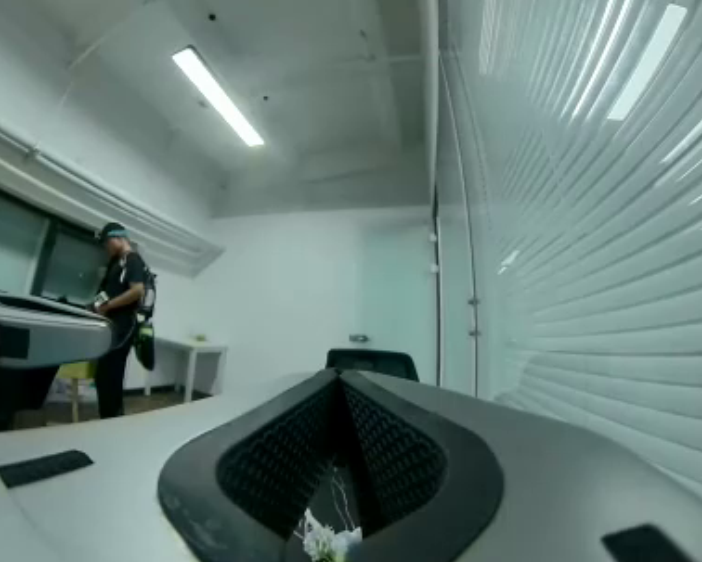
depth from camera for pixel [480, 368]
In centimetres, please.
around 76cm

Is pixel [431, 217] less than 400cm from the camera?
yes

Give the 3D distance separating pixel [574, 164] and pixel [147, 112]. In centimetres, please.
around 384cm

camera to pixel [147, 112] distance pls
In centimetres, please.
around 242cm

distance pixel [480, 368] and pixel [147, 240]
In centimetres, please.
around 352cm

